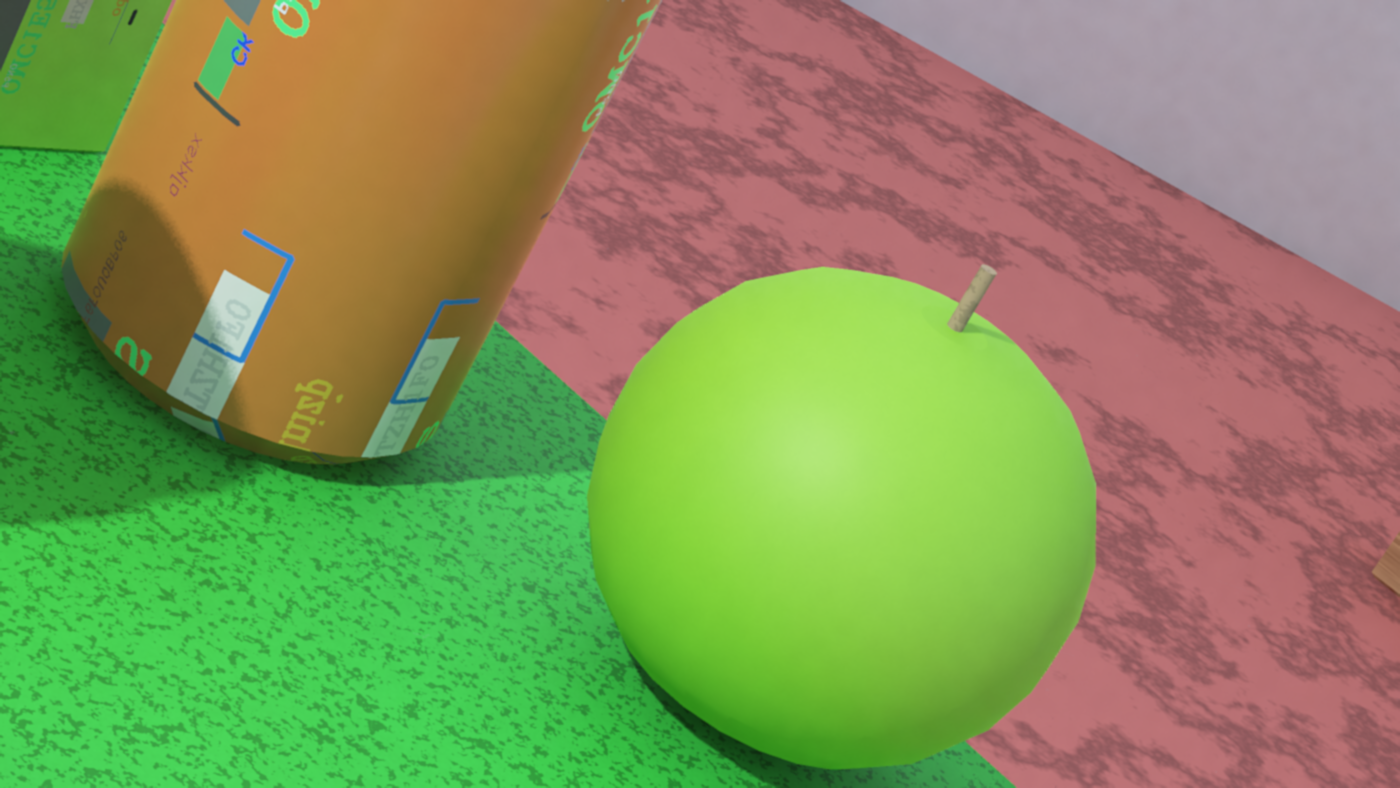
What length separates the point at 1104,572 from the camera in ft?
8.335

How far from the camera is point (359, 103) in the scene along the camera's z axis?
44.2 cm

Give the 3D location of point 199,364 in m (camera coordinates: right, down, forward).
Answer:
(-0.073, -0.004, 0.462)

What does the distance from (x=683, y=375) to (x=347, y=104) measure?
0.060m

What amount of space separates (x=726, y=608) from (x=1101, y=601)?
208.3cm

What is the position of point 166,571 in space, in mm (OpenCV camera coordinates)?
(-73, 24, 435)

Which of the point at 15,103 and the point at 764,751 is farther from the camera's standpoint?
the point at 15,103

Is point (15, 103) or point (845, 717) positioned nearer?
point (845, 717)

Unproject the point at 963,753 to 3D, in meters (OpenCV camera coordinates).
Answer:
(0.042, 0.057, 0.500)

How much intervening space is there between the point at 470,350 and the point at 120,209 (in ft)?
0.185

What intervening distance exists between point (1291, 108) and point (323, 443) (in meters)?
3.090

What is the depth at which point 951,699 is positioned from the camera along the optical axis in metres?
0.442

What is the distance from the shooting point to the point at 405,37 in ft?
1.437

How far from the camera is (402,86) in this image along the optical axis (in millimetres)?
441

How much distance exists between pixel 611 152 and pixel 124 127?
7.677 ft

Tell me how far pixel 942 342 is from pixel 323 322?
0.090 metres

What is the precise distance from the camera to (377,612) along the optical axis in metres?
0.452

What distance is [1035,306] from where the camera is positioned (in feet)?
9.789

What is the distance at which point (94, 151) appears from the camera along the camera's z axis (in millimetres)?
533

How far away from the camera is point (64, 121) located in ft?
1.718
